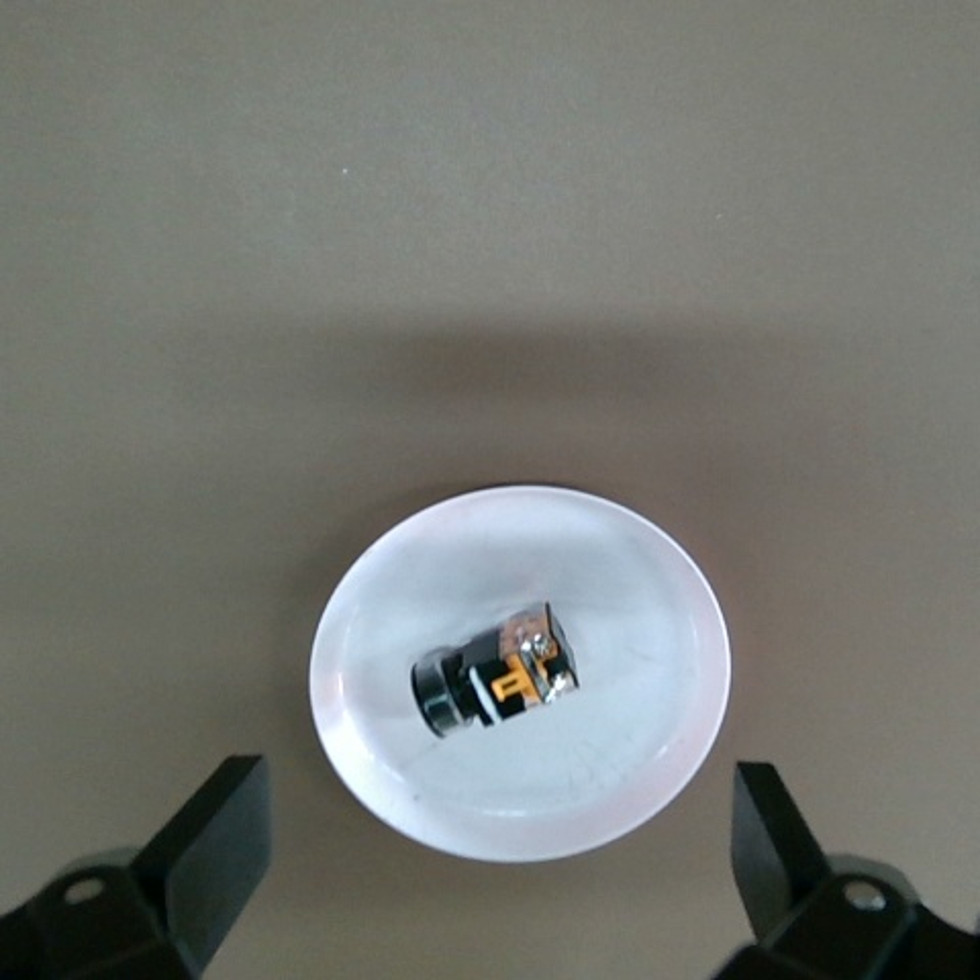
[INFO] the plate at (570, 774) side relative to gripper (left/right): right
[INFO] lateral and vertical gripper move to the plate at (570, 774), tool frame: right by 0.7 in, down by 4.0 in
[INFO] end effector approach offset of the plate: 8.1 in
